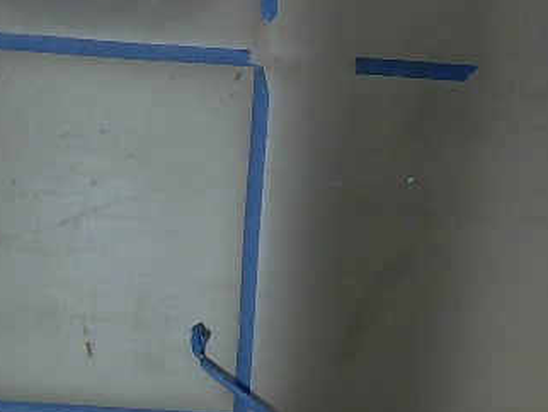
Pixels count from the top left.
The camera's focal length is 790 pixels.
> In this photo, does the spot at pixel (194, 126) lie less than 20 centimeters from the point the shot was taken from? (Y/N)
N
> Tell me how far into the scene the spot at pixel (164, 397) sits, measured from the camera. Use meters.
0.528 meters
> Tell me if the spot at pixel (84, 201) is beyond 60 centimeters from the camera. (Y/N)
N
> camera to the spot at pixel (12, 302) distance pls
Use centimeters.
51.4 centimeters
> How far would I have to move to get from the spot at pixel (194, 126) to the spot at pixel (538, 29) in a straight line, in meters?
0.216 meters
